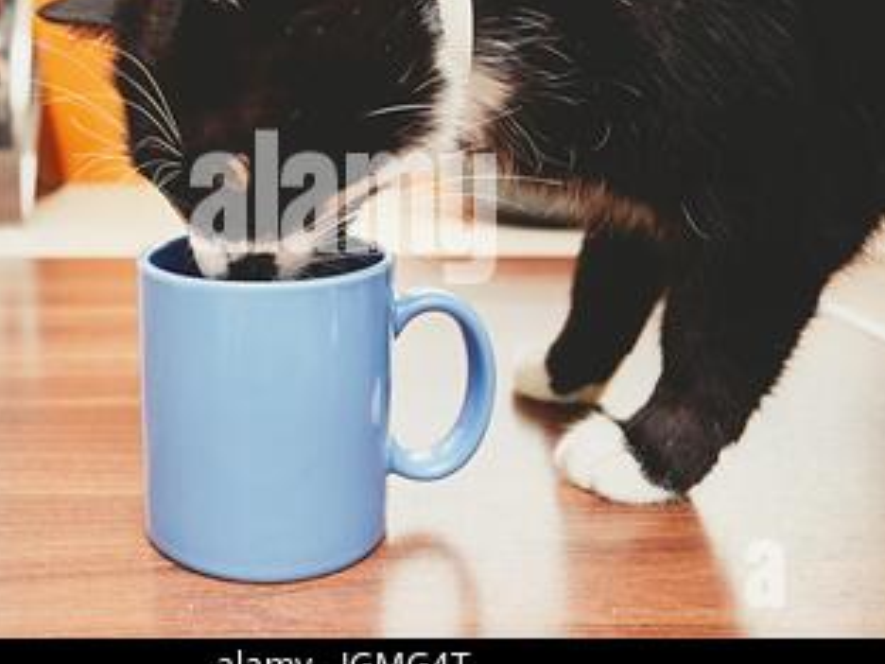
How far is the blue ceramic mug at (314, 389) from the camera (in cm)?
45.9
